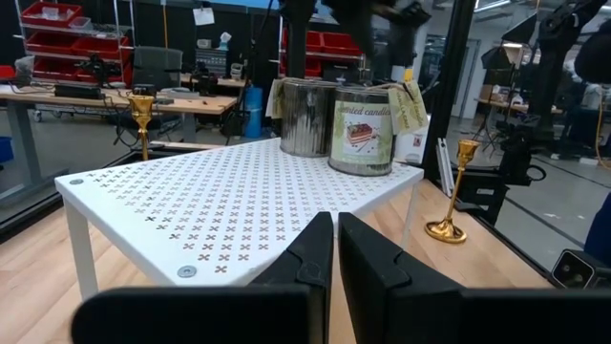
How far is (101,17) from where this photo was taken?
3.054 m

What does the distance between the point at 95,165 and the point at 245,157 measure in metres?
2.885

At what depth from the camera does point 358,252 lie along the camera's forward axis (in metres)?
0.076

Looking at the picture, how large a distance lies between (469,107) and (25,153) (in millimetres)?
4255

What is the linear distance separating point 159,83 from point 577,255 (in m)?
2.670

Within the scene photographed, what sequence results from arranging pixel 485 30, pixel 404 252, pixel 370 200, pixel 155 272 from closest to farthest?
pixel 404 252
pixel 155 272
pixel 370 200
pixel 485 30

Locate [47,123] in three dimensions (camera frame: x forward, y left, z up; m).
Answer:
(3.797, 3.241, 0.637)

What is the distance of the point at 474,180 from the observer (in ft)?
2.075

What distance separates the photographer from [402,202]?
63.3cm

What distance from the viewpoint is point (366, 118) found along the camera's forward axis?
0.318m

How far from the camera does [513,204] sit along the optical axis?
8.491ft

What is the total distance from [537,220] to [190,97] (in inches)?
109.33

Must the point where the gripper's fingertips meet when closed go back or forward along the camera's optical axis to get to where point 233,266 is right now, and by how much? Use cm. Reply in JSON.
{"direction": "forward", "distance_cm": 6.3}

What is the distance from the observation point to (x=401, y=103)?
31.5 cm

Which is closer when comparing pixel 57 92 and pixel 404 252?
pixel 404 252

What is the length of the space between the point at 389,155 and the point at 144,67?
2622 mm

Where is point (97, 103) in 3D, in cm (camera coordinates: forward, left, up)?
(173.2, 119.0, 40.4)

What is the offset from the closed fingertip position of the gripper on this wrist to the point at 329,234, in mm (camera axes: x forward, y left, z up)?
(-23, 4, 2)

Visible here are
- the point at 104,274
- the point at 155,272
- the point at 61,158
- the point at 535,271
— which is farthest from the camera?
the point at 61,158

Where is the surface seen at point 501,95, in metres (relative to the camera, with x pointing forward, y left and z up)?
(3.420, -2.161, 0.893)

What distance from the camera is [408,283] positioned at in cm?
5.9

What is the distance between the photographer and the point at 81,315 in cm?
3.5

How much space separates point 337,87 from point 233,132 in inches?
117.88

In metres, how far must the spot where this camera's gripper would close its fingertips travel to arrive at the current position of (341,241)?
0.015

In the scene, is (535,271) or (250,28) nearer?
(535,271)

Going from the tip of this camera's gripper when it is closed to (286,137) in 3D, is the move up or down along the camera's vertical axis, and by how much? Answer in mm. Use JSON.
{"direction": "up", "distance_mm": 67}

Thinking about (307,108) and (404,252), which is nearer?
(404,252)
